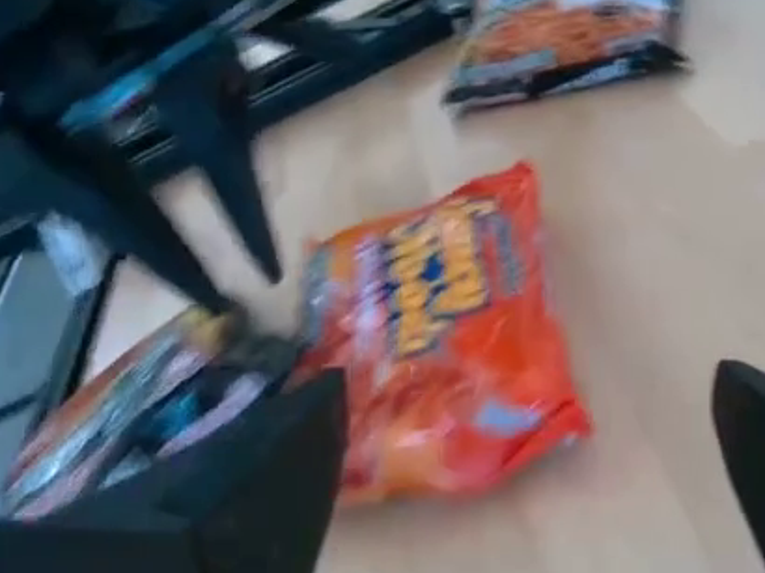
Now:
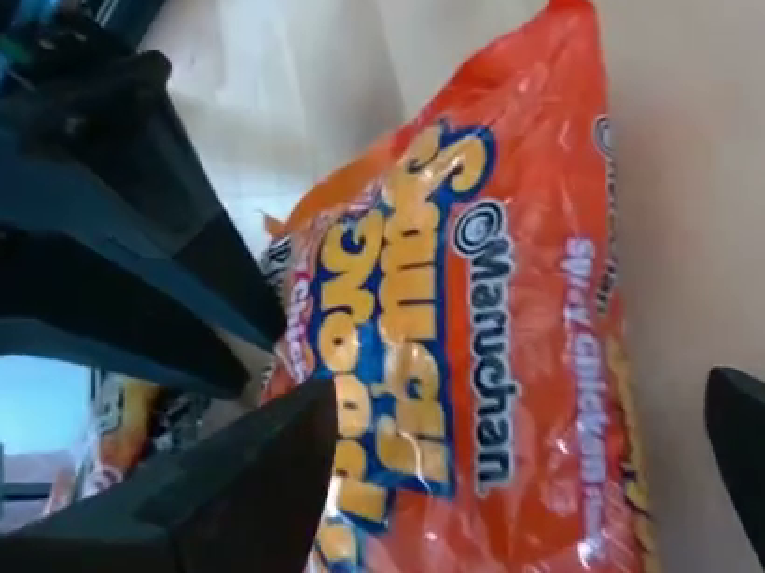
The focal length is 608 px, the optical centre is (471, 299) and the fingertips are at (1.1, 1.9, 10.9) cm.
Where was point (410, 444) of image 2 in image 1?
[461, 298]
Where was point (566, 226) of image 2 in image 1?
[532, 229]
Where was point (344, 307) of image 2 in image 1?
[407, 255]
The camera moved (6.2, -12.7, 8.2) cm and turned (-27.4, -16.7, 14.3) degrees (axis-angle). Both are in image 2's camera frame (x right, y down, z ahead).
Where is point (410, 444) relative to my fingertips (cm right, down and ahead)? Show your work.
Same point in image 1: (461, 298)
Lens distortion: small
Corrected for the turn = (461, 298) rotated by (27.4, 16.7, -14.3) degrees = (614, -45)
Shift in y = -45 - 444 = -489 px
Pixels from centre = -45 - 299 = -344 px
Depth = (focal length * move down - pixels from centre * move ahead) / shift = (608 * (-12.7) - (-344) * 8.2) / (-489) = (-7721.6 - (-2820.8)) / (-489) = -4900.8 / (-489) = 10.0 cm
Right of the camera = (x - centre x) * depth / focal length = (410 - 471) * 10.0 / 608 = -1.0 cm
Down from the camera = (y - centre y) * depth / focal length = (444 - 299) * 10.0 / 608 = 2.4 cm
Offset = (right, down, depth) - fingertips = (-1.0, 2.4, 10.0) - (1.1, 1.9, 10.9) = (-2.1, 0.5, -0.9) cm
Would the fingertips close on that exact spot? maybe
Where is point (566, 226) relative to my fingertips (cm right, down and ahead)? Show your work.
Same point in image 1: (532, 229)
Lens distortion: small
Corrected for the turn = (532, 229) rotated by (27.4, 16.7, -14.3) degrees = (688, -176)
Shift in y = -176 - 226 = -402 px
Pixels from centre = -176 - 299 = -475 px
Depth = (focal length * move down - pixels from centre * move ahead) / shift = (608 * (-12.7) - (-475) * 8.2) / (-402) = (-7721.6 - (-3895)) / (-402) = -3826.6 / (-402) = 9.5 cm
Right of the camera = (x - centre x) * depth / focal length = (566 - 471) * 9.5 / 608 = 1.5 cm
Down from the camera = (y - centre y) * depth / focal length = (226 - 299) * 9.5 / 608 = -1.1 cm
Offset = (right, down, depth) - fingertips = (1.5, -1.1, 9.5) - (1.1, 1.9, 10.9) = (0.4, -3.0, -1.4) cm
Would the fingertips close on that exact spot? no
